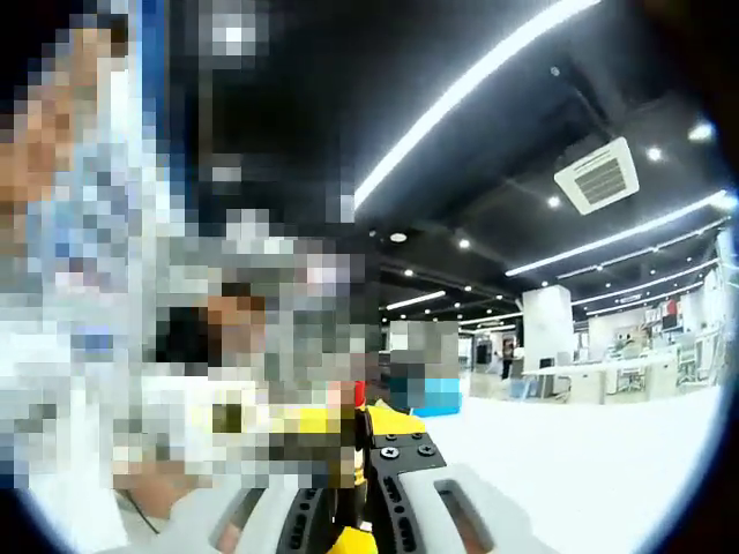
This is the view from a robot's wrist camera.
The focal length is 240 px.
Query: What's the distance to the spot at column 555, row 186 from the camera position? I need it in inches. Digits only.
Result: 80.8
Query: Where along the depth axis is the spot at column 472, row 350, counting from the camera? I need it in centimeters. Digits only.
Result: 575.0
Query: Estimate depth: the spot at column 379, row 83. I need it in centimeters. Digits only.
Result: 141.0
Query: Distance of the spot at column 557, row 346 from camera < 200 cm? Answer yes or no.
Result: no
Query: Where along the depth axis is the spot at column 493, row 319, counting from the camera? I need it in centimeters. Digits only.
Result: 569.4
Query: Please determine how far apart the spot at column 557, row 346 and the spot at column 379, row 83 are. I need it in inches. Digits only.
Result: 236.8
